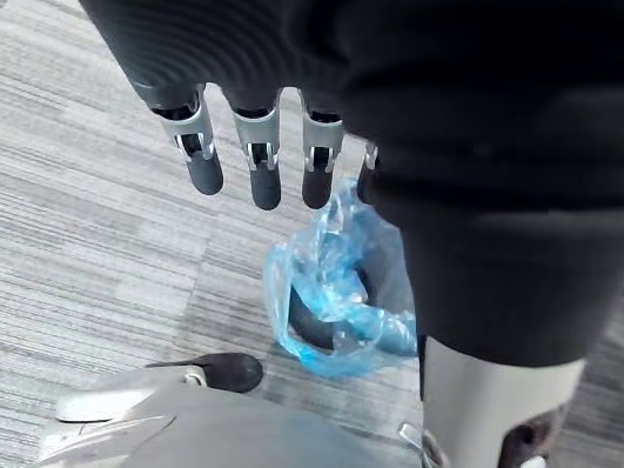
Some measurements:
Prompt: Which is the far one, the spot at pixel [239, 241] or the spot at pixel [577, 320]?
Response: spot at pixel [239, 241]

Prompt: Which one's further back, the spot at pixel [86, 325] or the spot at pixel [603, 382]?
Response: spot at pixel [603, 382]

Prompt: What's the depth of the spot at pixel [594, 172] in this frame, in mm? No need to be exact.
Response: 47

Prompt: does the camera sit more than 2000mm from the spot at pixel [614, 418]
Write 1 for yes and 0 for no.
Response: 0

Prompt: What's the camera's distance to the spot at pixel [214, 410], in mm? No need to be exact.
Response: 190

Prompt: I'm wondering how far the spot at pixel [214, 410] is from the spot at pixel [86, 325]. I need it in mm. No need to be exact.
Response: 417

